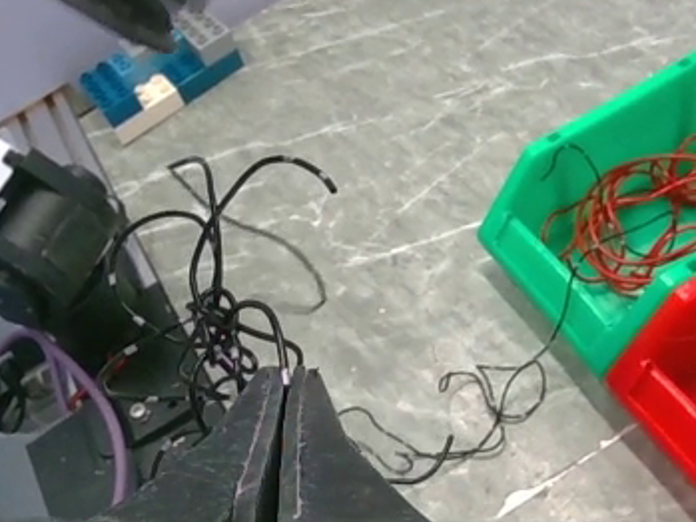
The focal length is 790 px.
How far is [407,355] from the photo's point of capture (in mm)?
483

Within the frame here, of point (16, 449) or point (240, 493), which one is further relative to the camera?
point (16, 449)

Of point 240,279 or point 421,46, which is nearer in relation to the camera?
point 240,279

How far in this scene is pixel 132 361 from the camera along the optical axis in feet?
1.713

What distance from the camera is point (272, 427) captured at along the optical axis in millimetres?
110

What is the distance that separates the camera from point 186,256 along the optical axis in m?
0.577

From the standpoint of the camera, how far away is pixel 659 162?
1.602 feet

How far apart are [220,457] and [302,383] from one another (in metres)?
0.038

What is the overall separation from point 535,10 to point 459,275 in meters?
0.259

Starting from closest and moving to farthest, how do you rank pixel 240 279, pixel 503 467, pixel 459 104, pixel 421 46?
pixel 503 467 < pixel 240 279 < pixel 459 104 < pixel 421 46

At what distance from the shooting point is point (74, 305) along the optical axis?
471 mm

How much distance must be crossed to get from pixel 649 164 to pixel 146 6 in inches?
16.50

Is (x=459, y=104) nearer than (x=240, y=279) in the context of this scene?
No

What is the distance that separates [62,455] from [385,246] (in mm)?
253

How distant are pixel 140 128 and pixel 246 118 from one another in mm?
95

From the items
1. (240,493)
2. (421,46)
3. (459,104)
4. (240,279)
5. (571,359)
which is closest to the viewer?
(240,493)

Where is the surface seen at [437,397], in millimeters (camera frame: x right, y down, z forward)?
(52, 81, 462)

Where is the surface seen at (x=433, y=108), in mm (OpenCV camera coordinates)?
(64, -115, 603)

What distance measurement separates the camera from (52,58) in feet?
2.349

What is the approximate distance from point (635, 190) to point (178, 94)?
1.254ft

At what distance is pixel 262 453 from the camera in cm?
9.9

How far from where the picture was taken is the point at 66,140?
695mm

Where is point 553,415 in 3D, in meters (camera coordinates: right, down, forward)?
(0.114, 0.086, 0.438)
